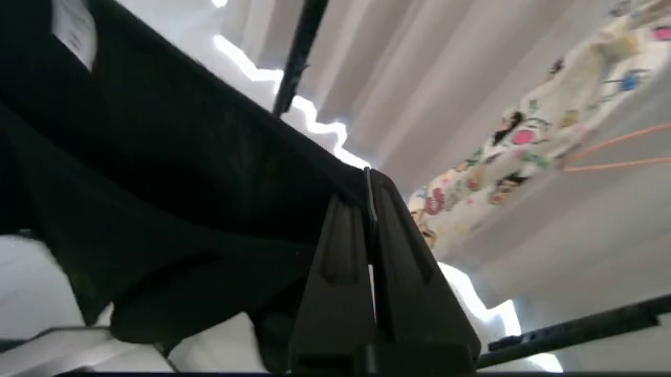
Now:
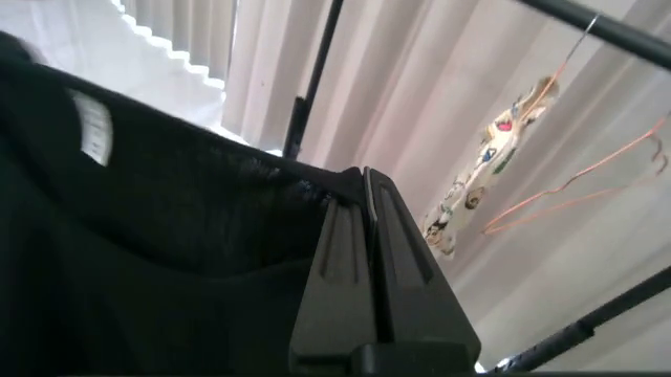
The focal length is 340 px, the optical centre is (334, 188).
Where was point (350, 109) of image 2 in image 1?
[367, 24]
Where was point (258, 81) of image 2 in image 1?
out of view
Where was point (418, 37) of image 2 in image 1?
out of view
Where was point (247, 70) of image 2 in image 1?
out of view
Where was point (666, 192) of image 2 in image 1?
out of view
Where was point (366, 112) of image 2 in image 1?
[385, 29]
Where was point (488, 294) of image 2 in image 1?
[498, 248]
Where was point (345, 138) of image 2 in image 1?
[356, 61]
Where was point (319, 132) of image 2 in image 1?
[326, 51]
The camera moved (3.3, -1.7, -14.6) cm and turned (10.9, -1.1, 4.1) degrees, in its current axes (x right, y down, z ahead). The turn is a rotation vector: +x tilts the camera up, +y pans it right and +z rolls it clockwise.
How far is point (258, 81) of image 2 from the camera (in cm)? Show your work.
Match in image 1: out of view, so can't triangulate
Estimated depth ≈ 162.8 cm
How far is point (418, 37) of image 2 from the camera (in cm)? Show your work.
Match in image 1: out of view, so can't triangulate
Estimated depth ≈ 106.1 cm
